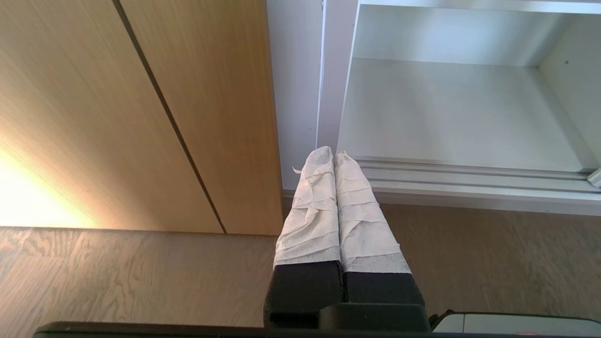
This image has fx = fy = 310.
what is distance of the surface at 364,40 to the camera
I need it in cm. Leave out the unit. 112.2
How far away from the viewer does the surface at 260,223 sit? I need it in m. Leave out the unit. 0.747
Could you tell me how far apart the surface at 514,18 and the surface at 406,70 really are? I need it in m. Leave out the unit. 0.364
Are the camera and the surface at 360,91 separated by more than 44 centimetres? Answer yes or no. Yes
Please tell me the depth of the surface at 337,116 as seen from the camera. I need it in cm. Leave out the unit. 61.6
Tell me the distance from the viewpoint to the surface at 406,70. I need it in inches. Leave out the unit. 45.3
